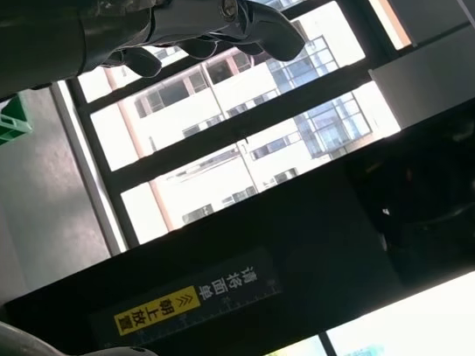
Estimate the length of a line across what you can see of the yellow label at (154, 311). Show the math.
True span: about 8.2 cm
Endpoints: (117, 326), (197, 295)
Span in pixels = sqrt((197 - 117)^2 + (326 - 295)^2) = 86 px
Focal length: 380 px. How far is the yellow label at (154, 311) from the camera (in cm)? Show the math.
Depth = focal length * true span / span in pixels = 380 * 8.2 / 86 = 36.2 cm
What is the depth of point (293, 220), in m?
0.341
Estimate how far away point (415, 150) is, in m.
0.332
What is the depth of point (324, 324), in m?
0.324
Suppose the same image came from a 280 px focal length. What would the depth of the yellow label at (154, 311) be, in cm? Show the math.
Depth = focal length * true span / span in pixels = 280 * 8.2 / 86 = 26.7 cm
